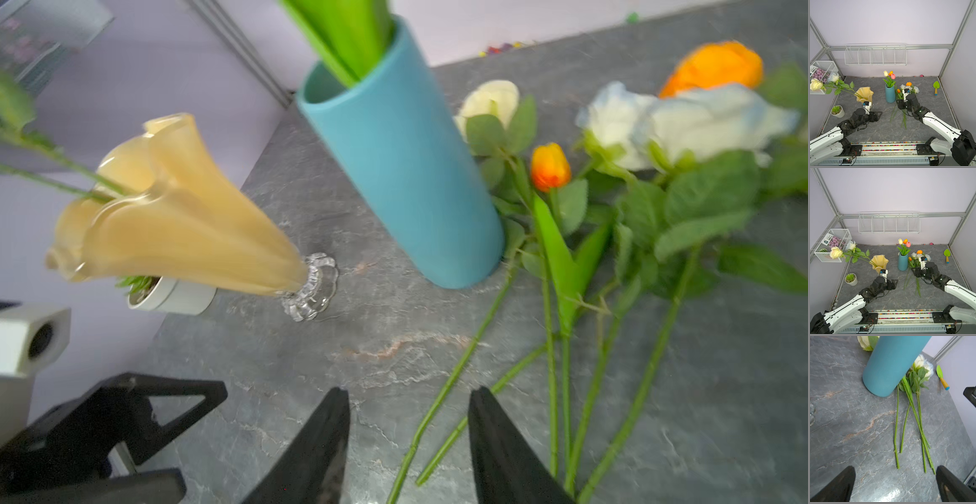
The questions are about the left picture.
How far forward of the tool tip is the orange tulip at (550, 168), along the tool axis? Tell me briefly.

Something like 0.206m.

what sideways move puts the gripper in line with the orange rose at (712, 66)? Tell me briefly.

0.255m to the right, approximately.

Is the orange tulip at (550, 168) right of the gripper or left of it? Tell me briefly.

The answer is right.

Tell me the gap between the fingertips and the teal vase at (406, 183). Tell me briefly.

I estimate 0.117m.

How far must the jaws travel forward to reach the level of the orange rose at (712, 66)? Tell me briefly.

0.213m more.

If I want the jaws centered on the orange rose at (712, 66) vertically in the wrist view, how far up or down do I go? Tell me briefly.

That's 0.109m up, gripper frame.

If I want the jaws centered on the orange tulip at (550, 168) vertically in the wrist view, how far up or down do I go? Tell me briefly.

Jog 0.030m up.

